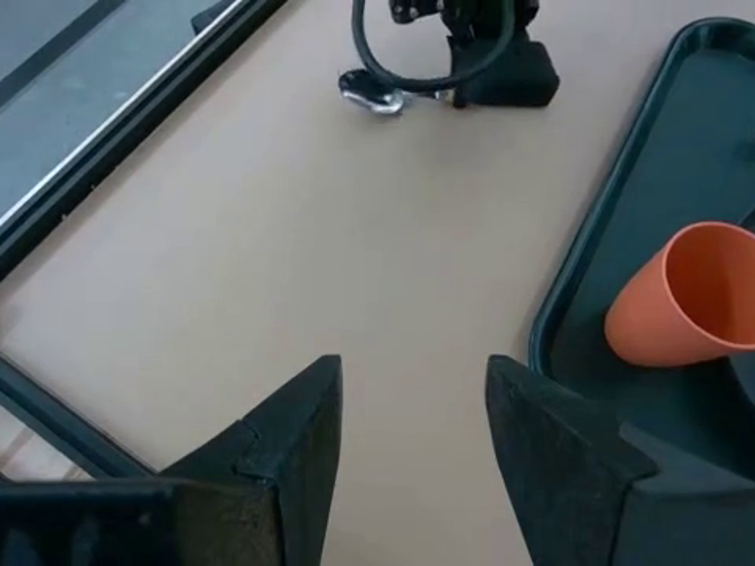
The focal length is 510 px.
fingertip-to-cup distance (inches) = 12.3
